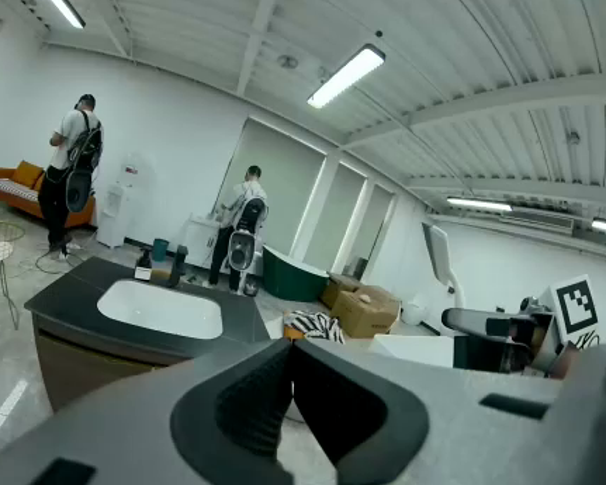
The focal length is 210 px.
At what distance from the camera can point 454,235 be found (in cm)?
430.3

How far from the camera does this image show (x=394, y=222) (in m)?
4.45

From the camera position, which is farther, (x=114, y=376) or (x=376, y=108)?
(x=376, y=108)

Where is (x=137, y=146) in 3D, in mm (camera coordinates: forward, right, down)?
(2358, -2351, -1373)

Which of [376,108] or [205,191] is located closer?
[376,108]

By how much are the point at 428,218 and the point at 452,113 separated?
11.987 ft

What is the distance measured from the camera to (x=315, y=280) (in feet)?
10.75

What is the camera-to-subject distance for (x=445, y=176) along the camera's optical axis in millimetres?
3334

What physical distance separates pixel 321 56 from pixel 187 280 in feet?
9.70

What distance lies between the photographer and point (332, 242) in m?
4.06

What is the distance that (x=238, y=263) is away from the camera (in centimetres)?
233.9

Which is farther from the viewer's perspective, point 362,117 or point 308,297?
point 308,297

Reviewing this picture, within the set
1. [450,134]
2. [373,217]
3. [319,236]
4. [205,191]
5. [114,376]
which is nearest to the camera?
[114,376]

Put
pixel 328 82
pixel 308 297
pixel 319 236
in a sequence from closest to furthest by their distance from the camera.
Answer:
1. pixel 328 82
2. pixel 308 297
3. pixel 319 236

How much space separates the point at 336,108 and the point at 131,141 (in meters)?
2.98

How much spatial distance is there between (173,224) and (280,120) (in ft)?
7.82

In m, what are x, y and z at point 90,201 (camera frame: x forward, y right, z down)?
(2.161, -3.000, -0.573)

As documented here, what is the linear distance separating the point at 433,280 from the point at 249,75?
5.26 m

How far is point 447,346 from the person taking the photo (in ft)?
6.23

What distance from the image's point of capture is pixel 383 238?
4.42 metres

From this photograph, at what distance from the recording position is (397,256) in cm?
465.3

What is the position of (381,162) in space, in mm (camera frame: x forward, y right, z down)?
(3746, 1493, -1498)

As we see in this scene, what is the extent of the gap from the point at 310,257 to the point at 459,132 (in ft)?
9.81
